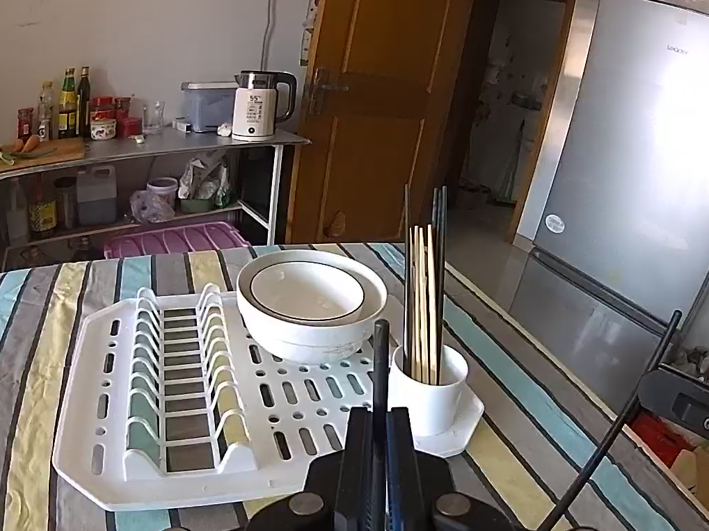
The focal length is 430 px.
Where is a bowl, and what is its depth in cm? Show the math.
Position in the image: (311, 306)
Edges: (237, 296), (378, 317)
Span in pixels = √((378 - 237)² + (317 - 296)²) = 143 px
Physical span ≈ 13.9 cm
Depth = focal length × physical span / span in pixels = 430 × 13.9 / 143 = 41.8 cm
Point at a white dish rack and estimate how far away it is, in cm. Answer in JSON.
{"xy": [179, 410], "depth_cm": 35.1}
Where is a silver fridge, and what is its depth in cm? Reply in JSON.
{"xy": [643, 206], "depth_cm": 87.4}
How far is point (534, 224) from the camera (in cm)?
301.7
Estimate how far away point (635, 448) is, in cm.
41.4
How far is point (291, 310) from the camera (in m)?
0.450
